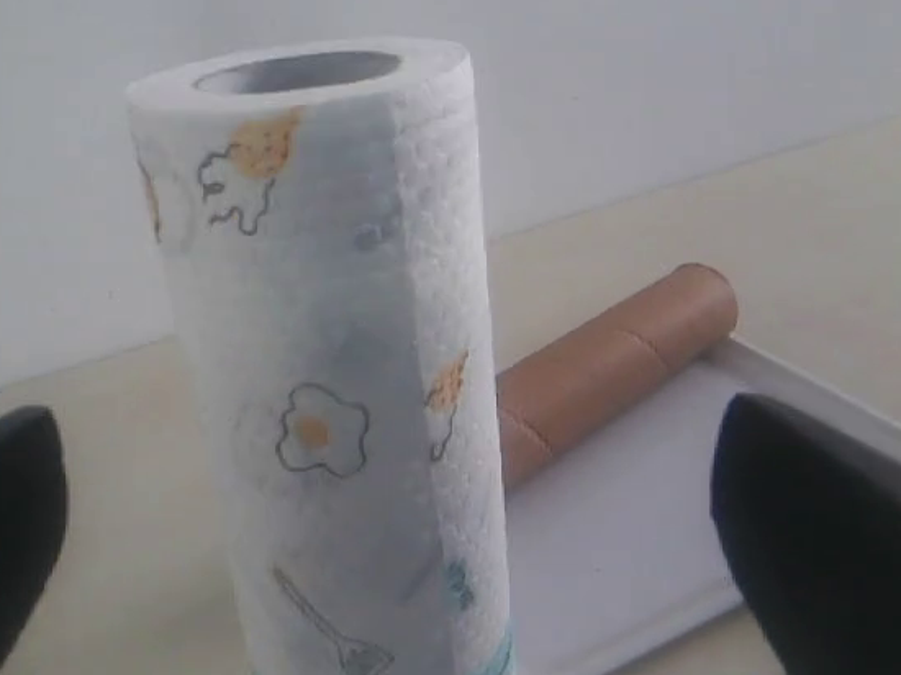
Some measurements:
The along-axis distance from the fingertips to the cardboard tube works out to 287 millimeters.
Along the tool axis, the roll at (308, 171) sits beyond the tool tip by 55 millimeters.
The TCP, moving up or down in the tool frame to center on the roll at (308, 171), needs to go 36 millimeters up.
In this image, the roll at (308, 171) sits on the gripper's left.
